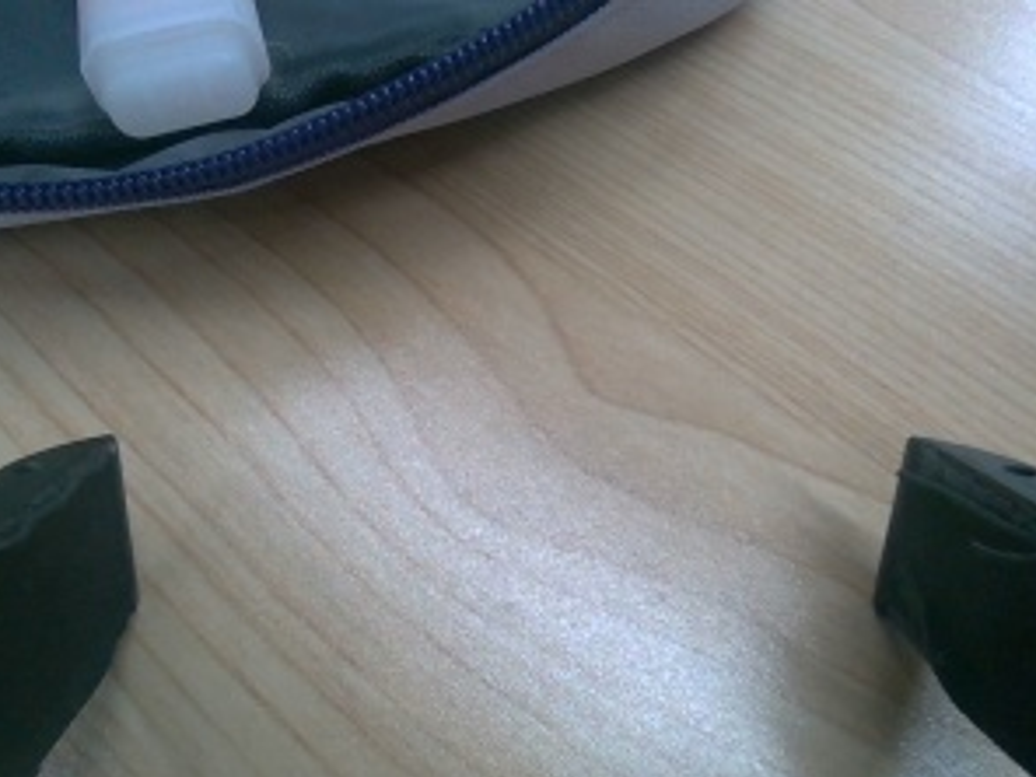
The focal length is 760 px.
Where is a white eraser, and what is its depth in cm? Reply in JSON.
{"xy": [176, 68], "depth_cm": 10.2}
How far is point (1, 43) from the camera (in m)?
0.129
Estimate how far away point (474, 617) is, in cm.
9.5
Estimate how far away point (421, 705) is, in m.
0.090
